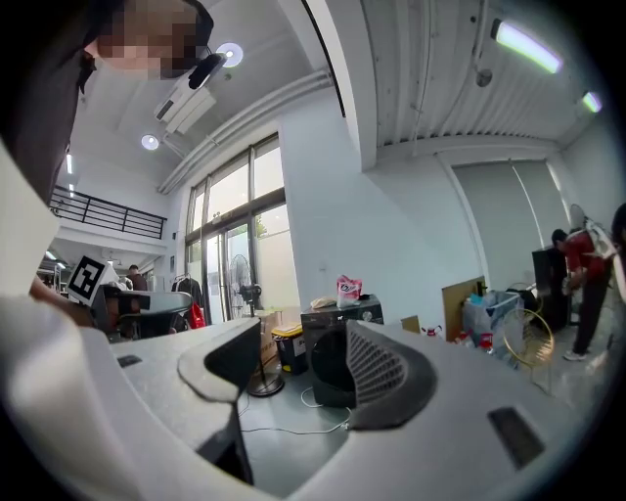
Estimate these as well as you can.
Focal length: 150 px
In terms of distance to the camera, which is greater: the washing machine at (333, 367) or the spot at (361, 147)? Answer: Farther: the spot at (361, 147)
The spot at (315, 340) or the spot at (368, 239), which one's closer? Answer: The spot at (315, 340) is closest.
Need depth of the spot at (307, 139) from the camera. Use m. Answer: I'd say 2.22m.
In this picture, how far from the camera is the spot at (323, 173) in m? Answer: 2.02m, roughly.
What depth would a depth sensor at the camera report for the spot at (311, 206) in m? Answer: Close to 2.01m.
